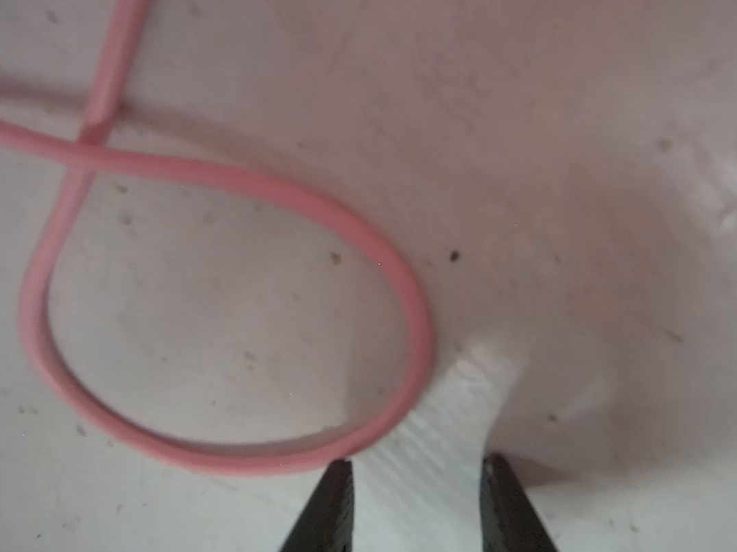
Question: How far does the surface at <244, 213> lie from the point of view of this shot?
(A) 0.087 m
(B) 0.416 m
(C) 0.908 m
(D) 0.191 m
Answer: A

Question: Taking 0.2 m as the threshold, is the surface at <657, 492> beyond it from the camera?
(A) No
(B) Yes
Answer: A

Question: Is the surface at <604, 424> farther from the camera than the surface at <721, 180>?
(A) Yes
(B) No
Answer: A

Question: The surface at <432, 223> is how far from the camera?
(A) 0.036 m
(B) 0.075 m
Answer: B

Question: Which of the surface at <197, 110> and the surface at <703, 200> is at the greater distance from the camera?
(A) the surface at <197, 110>
(B) the surface at <703, 200>
Answer: A

Question: In three-dimensional space, how far apart are the surface at <703, 200> and the surface at <432, 223>?
(A) 0.040 m
(B) 0.084 m
(C) 0.019 m
Answer: A

